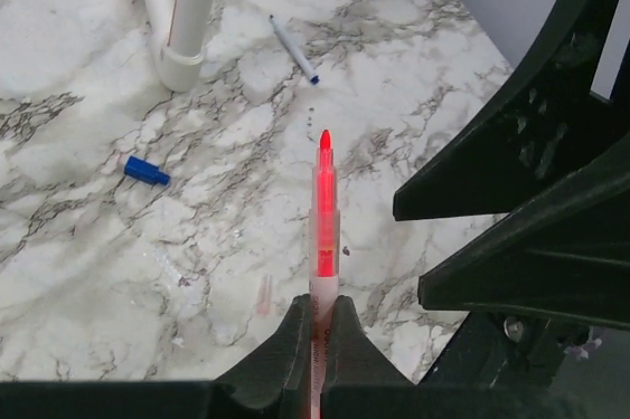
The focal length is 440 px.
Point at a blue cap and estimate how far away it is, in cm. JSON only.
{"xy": [137, 168], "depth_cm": 34.2}
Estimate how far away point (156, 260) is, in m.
0.338
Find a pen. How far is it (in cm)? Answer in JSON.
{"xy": [279, 28], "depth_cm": 46.6}
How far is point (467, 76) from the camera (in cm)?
60.8
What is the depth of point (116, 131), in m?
0.355
